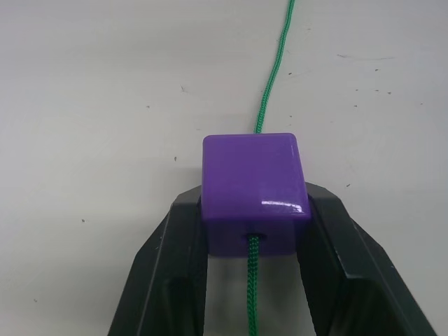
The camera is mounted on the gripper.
Q: need width of the threaded purple block near 253,192
Round it. Tell me briefly.
A: Looks like 3 centimetres.
Q: If I'm looking through this camera, how far away is the threaded purple block near 253,192? Round it. Answer in a sentence.
A: The camera is 8 centimetres from the threaded purple block near 253,192.
